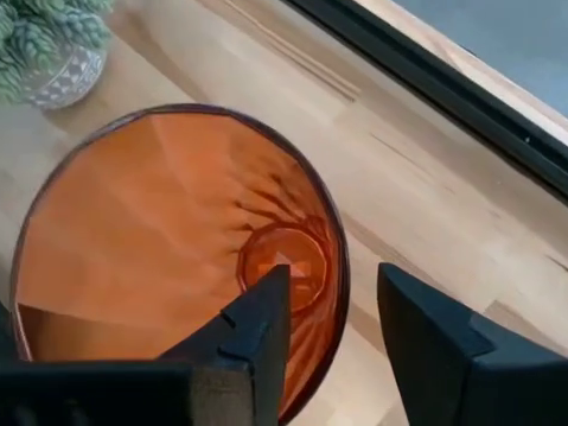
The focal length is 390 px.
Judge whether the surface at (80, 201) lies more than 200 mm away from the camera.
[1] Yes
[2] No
2
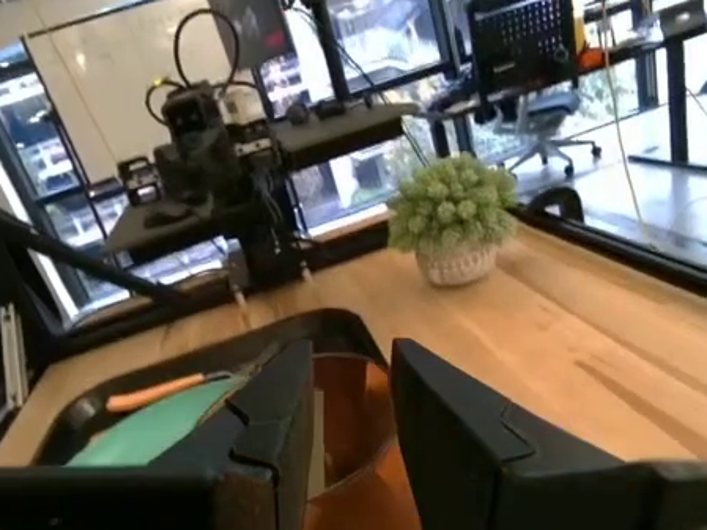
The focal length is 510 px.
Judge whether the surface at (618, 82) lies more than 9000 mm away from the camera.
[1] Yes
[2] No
2
